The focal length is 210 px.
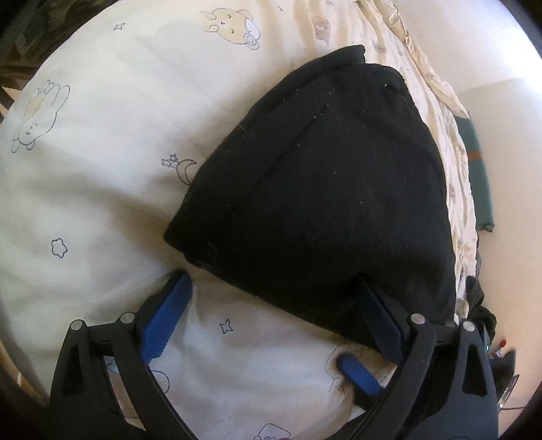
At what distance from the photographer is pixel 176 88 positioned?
97mm

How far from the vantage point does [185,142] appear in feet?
0.340

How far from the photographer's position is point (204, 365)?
0.322ft

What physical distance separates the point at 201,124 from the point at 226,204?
0.052 m

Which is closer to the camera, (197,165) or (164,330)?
(164,330)

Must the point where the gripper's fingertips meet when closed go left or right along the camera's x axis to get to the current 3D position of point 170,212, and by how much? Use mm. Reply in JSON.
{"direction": "left", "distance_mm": 51}

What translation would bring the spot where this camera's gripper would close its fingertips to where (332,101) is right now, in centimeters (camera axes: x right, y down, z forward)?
(4.6, -11.9, 0.1)

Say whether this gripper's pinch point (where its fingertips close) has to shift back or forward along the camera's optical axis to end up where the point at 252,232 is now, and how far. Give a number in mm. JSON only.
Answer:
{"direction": "back", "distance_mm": 25}

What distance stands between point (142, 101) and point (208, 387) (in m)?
0.173

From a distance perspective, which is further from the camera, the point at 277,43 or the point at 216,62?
the point at 277,43

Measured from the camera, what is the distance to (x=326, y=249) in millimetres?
114

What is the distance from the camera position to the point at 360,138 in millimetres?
135

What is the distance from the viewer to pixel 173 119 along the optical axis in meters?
0.099

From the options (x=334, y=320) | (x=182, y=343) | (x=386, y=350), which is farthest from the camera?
(x=334, y=320)

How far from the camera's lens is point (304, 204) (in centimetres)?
11.2

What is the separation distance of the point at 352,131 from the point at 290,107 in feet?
0.166

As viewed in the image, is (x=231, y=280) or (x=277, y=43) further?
(x=277, y=43)

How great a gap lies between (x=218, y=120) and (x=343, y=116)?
8.8 cm

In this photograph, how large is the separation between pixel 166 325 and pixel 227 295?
42mm

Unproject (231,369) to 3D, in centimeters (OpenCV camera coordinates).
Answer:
(-2.3, 9.2, 10.1)

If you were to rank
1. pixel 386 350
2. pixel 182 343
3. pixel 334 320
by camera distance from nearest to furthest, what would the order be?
1. pixel 386 350
2. pixel 182 343
3. pixel 334 320

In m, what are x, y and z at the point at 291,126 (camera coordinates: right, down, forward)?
(0.013, -0.054, 0.115)

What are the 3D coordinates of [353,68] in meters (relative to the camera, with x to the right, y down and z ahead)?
(0.076, -0.135, 0.144)

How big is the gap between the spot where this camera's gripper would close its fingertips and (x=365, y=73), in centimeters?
19.4

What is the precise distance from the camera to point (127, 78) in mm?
78

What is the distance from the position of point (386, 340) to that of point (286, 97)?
14.7 cm

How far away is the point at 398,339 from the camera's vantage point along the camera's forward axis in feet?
0.194
